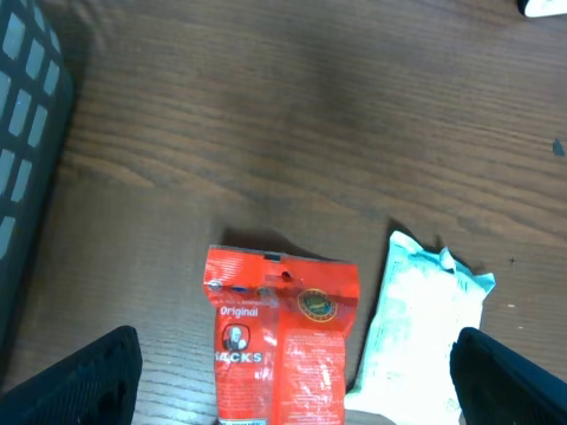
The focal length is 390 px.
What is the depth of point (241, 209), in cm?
29.6
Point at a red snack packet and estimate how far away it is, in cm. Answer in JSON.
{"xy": [284, 296], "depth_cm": 26.2}
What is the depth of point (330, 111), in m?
0.314
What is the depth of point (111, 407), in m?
0.086
